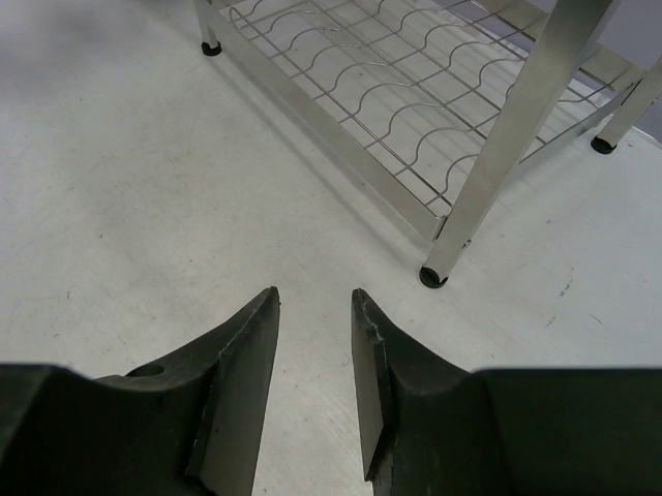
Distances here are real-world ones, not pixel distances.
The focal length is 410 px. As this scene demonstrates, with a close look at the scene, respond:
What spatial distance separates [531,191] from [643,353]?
0.17 meters

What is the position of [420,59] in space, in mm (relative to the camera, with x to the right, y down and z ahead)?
(108, -236, 487)

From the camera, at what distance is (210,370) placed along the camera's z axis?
0.07m

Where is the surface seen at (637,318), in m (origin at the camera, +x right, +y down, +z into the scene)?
(0.253, 0.053, 0.331)

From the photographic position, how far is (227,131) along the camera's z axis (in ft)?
1.37

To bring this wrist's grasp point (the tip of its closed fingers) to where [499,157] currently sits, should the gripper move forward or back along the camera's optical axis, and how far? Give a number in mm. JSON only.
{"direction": "forward", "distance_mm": 68}

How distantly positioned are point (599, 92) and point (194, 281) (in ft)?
1.42

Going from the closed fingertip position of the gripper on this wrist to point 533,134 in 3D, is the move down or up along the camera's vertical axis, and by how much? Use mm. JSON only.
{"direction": "up", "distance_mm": 75}

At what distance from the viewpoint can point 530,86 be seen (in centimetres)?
18.3

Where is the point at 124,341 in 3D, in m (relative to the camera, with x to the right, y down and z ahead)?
(-0.156, 0.066, 0.304)

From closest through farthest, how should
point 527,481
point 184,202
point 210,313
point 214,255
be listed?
point 527,481, point 210,313, point 214,255, point 184,202

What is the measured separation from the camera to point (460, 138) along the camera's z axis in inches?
16.66

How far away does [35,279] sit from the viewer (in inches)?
12.87

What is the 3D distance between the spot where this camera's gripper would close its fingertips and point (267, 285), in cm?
18.9

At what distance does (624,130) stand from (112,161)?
51.1 centimetres

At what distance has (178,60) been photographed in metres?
0.48

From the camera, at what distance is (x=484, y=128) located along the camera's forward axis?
433 millimetres

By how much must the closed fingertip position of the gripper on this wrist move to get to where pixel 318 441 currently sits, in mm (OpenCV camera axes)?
(-3, 112, 126)

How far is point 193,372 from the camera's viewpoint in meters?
0.07

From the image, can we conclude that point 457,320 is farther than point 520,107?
Yes

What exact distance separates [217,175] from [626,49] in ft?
1.47

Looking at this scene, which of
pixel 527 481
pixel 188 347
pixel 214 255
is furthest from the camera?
pixel 214 255

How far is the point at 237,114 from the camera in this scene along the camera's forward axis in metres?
0.43

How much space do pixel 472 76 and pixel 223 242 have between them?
35.0 cm

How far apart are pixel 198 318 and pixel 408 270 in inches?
6.91

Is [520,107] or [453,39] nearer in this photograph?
[520,107]
